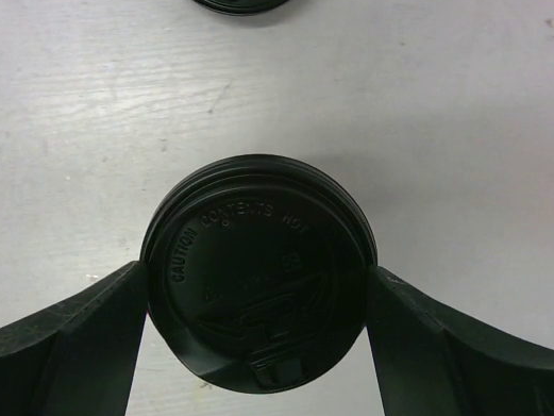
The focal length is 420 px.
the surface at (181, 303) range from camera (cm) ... 14.5
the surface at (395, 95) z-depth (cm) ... 25.5
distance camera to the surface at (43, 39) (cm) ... 23.7
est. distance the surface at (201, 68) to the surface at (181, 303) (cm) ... 15.3
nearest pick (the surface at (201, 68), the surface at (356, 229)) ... surface at (356, 229)
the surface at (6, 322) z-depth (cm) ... 26.8
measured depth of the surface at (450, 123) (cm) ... 26.0
